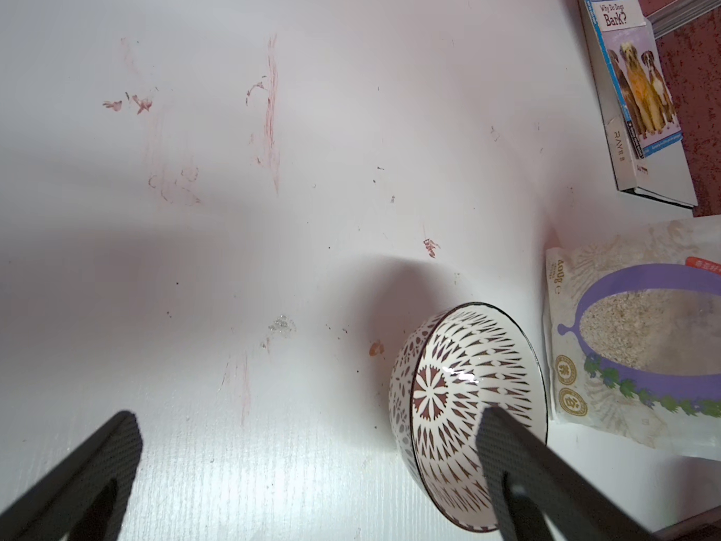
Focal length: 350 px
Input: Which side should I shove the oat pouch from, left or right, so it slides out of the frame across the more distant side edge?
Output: Right
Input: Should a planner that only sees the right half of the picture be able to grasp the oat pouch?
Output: Yes
